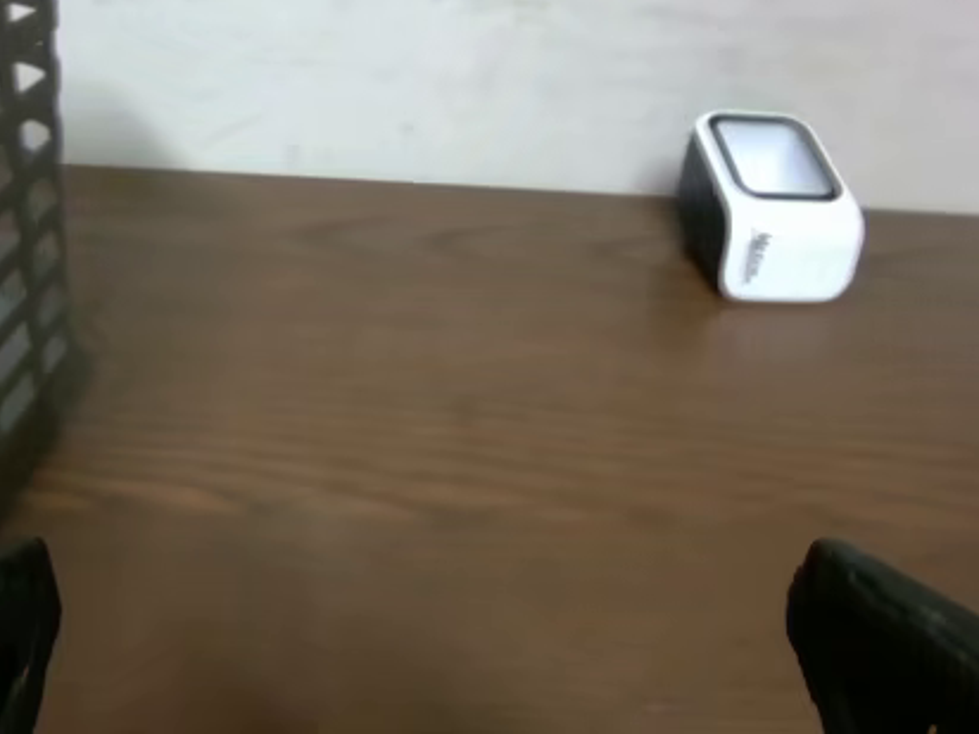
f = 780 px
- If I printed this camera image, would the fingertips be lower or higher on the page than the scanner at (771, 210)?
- Lower
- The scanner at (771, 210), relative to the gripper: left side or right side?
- Right
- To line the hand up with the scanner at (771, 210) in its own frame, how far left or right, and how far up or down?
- 8.4 inches right / 3.1 inches down
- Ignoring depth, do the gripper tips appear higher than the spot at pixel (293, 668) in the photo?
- Yes
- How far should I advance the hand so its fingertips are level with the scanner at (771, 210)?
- 14.8 inches
